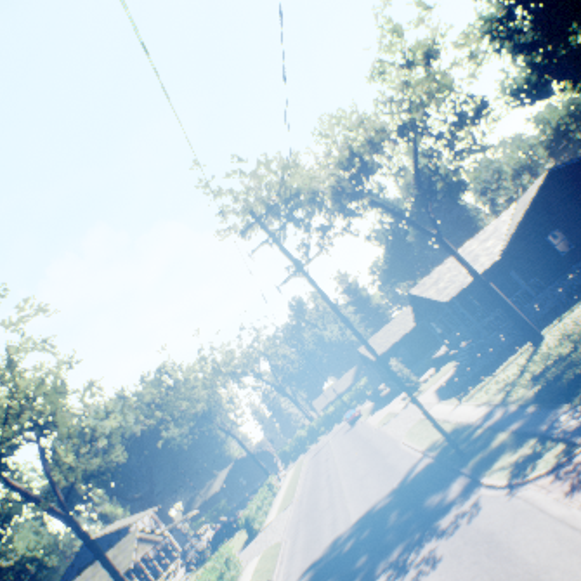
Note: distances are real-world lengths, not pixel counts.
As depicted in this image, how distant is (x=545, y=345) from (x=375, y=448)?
48.5 feet

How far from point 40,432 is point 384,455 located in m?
20.9

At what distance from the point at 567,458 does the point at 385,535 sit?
760 centimetres

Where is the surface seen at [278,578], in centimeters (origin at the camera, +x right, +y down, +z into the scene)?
(-56, 1308, 2433)

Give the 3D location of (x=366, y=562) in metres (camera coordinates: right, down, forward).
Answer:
(2.42, 8.71, 17.23)

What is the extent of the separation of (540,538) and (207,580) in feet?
68.3

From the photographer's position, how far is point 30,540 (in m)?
68.4

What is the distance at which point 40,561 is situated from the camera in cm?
7043

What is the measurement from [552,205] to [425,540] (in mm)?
27839

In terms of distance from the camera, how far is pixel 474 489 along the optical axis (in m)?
16.1

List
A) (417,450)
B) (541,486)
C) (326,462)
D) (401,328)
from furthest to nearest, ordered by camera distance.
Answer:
(401,328) → (326,462) → (417,450) → (541,486)

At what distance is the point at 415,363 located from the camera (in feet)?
207

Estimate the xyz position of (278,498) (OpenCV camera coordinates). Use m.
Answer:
(-1.25, 21.09, 54.64)

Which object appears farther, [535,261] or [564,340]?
[535,261]

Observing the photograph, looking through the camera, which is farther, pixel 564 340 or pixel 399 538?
pixel 564 340

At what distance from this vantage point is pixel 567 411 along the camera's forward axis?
15.9 m

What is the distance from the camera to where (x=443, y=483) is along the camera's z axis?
62.2ft

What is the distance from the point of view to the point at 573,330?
2507 cm

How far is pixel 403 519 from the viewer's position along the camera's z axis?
729 inches

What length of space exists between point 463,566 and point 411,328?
169 feet

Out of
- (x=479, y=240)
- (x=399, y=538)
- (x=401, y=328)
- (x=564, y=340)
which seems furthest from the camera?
(x=401, y=328)

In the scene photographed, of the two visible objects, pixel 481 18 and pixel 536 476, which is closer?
pixel 536 476

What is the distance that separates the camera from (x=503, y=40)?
141 ft
